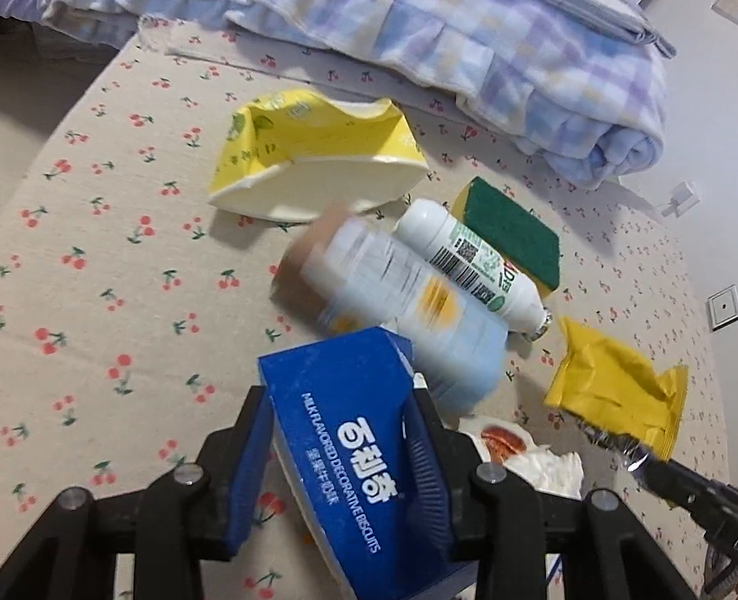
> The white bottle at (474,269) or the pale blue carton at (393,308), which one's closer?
pale blue carton
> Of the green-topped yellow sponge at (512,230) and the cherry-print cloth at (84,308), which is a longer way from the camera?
green-topped yellow sponge
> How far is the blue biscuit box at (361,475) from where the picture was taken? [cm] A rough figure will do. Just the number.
10
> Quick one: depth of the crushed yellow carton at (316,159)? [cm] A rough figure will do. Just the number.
22
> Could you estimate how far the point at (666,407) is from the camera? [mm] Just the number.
196
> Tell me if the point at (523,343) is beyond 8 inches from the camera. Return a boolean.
True
